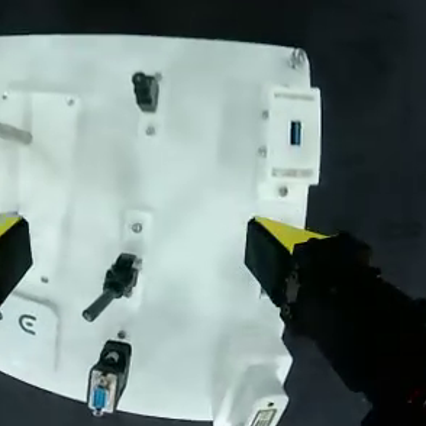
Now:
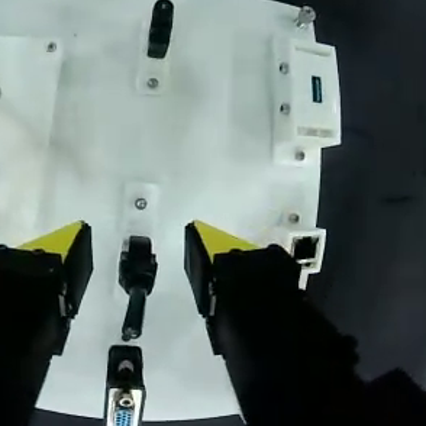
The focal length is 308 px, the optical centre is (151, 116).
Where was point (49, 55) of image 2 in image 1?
[70, 108]
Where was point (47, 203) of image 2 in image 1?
[66, 224]
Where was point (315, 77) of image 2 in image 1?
[294, 122]
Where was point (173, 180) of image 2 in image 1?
[165, 210]
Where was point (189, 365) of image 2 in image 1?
[175, 369]
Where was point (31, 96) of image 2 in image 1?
[56, 140]
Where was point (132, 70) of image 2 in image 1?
[135, 119]
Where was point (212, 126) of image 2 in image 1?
[200, 166]
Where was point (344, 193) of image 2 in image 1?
[335, 226]
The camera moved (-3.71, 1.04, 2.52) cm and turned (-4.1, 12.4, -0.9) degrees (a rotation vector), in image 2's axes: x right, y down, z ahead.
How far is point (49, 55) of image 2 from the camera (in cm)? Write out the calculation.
In image 1: (70, 108)
Lens distortion: too large to triangulate
Estimated depth ≈ 13.7 cm
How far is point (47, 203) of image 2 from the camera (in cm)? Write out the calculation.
In image 1: (66, 224)
Lens distortion: too large to triangulate
Estimated depth ≈ 12.8 cm
